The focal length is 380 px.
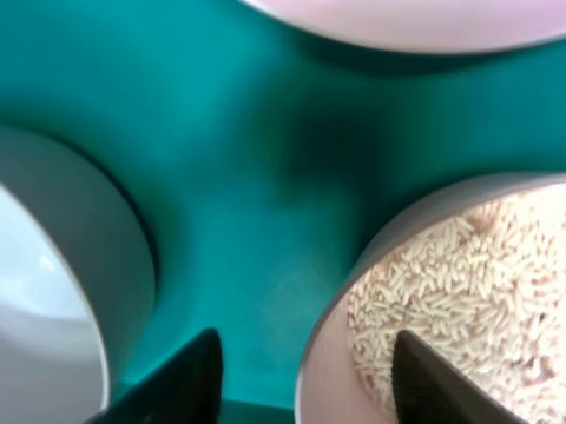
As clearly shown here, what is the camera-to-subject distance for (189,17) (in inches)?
4.58

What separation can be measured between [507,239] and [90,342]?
0.523 ft

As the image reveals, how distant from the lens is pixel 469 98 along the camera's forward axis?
0.107 m

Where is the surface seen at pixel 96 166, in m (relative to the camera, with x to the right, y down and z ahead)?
(-0.066, -0.016, 0.140)

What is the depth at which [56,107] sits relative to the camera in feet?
0.444

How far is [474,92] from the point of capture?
0.350 ft

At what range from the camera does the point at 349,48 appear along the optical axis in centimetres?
11.0

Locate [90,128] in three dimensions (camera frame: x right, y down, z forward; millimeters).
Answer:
(-66, -29, 135)

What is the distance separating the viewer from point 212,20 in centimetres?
11.5

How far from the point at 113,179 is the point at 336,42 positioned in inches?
3.54

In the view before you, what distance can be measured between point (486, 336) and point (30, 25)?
17.6 centimetres

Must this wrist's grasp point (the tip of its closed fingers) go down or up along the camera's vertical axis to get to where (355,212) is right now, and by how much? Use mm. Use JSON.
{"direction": "up", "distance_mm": 34}

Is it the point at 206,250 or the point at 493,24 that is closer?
the point at 493,24

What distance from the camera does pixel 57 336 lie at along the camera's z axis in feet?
0.535

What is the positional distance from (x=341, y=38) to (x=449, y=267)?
72 millimetres

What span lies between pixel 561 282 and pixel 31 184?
0.148m

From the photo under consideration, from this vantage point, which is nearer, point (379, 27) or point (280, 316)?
point (379, 27)

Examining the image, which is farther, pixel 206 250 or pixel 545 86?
pixel 206 250

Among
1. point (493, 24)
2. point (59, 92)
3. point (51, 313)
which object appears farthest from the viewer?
point (51, 313)

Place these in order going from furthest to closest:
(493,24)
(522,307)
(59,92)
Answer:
(59,92)
(522,307)
(493,24)

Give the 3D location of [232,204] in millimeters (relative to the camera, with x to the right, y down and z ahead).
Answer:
(-17, -3, 134)

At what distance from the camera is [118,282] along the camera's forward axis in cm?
11.3

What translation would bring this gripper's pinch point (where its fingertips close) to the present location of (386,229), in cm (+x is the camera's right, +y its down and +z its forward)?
(2.7, -2.9, 2.5)

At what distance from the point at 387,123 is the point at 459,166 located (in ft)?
0.085

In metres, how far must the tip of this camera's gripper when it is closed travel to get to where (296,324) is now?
0.050

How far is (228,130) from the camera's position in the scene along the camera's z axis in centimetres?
12.6

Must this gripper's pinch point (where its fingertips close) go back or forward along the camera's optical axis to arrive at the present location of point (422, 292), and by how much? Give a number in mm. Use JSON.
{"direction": "forward", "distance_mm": 21}
